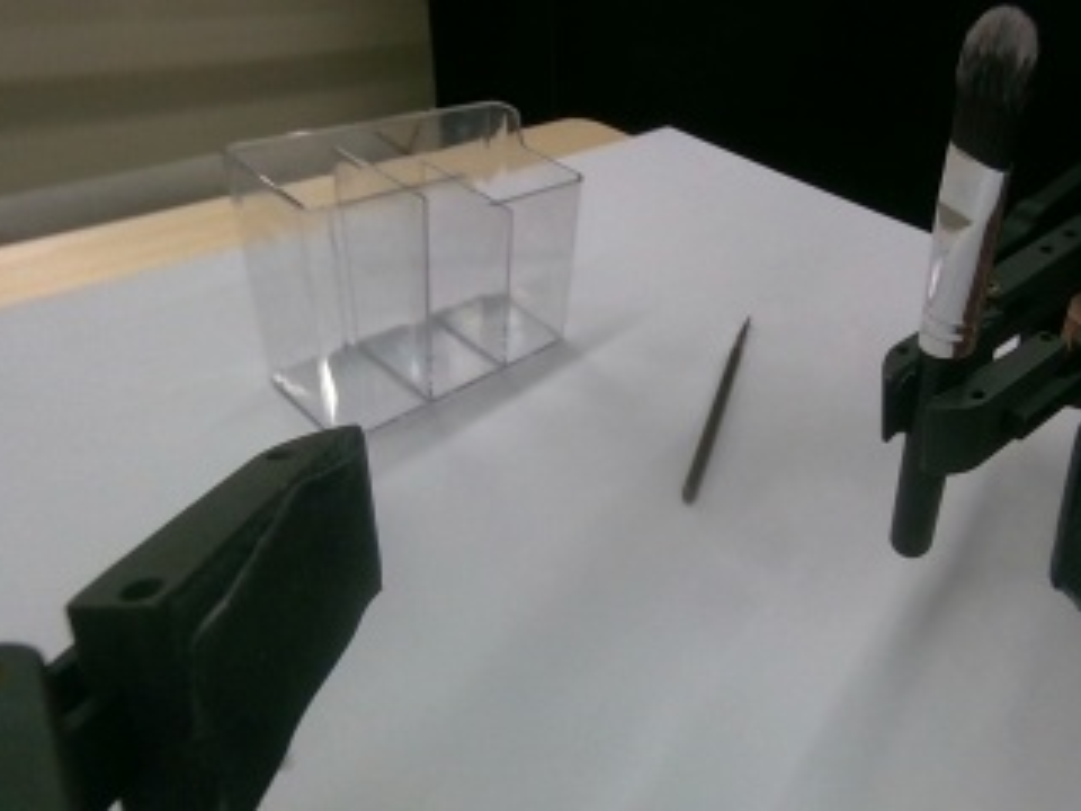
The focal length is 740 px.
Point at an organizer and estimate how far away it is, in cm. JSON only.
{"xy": [407, 214], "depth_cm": 25.5}
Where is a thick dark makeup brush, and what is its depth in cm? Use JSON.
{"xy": [998, 48], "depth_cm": 12.6}
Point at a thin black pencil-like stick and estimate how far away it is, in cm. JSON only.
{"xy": [734, 353], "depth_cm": 37.8}
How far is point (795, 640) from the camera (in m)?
0.251
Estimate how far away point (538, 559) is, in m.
0.262
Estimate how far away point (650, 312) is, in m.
0.403
